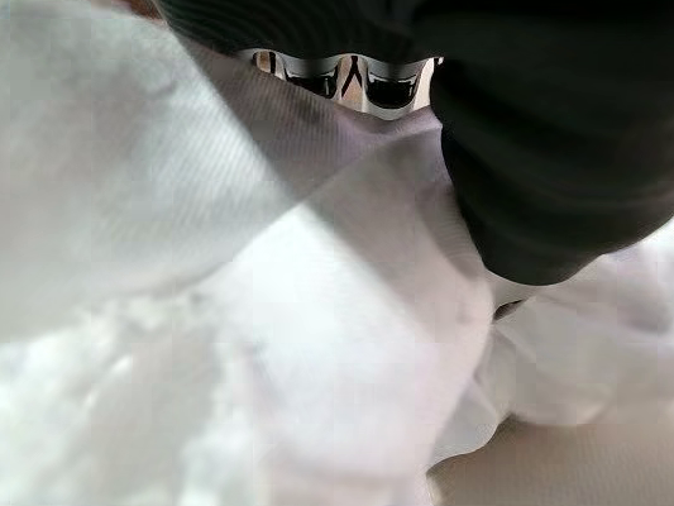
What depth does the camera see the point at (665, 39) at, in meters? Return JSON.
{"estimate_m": 0.039}

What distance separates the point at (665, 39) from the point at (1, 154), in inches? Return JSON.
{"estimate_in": 4.2}

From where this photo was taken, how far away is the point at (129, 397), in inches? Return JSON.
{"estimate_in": 2.9}

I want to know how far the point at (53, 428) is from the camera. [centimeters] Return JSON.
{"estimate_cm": 7.4}

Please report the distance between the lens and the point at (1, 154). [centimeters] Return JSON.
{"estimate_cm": 7.9}

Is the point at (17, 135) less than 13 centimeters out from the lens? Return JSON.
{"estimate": true}

